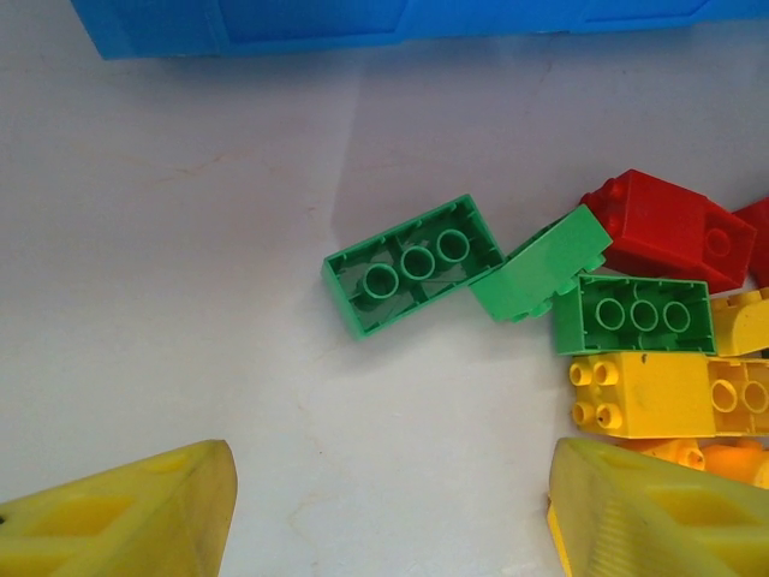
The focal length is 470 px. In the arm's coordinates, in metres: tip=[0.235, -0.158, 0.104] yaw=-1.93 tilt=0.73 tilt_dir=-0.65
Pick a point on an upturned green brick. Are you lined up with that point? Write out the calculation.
Upturned green brick: pixel (412, 266)
Where the gripper would land if it went straight down: (335, 436)
Gap right in the picture ~ 0.026 m
Gap up in the picture ~ 0.063 m
Picture right, in the arm's axes = (cos(yaw), sin(yaw)) = (cos(-1.93), sin(-1.93)) = (-0.352, -0.936)
Picture up, in the arm's axes = (-sin(yaw), cos(yaw)) = (0.936, -0.352)
Move = gap right * picture right + gap up * picture up = 0.026 * (-0.352, -0.936) + 0.063 * (0.936, -0.352) = (0.050, -0.047) m
Target = tip + move = (0.235, -0.158) + (0.050, -0.047) = (0.285, -0.205) m
Distance to move = sqrt(0.050**2 + (-0.047)**2) = 0.069 m
Lined up (within 0.02 m)? 0.069 >= 0.02, so no
